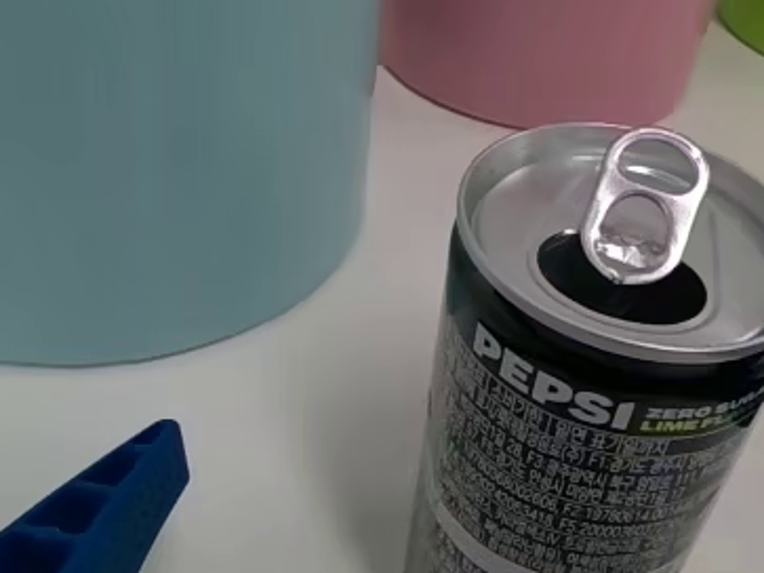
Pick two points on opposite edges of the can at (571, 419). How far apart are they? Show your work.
Physical size ≈ 4.8 cm
Opposite edges: (431, 400), (741, 443)
Apparent size = √((741 - 431)² + (443 - 400)²) = 313 px
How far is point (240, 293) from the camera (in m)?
0.222
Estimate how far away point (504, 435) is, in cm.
11.6
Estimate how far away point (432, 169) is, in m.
0.312
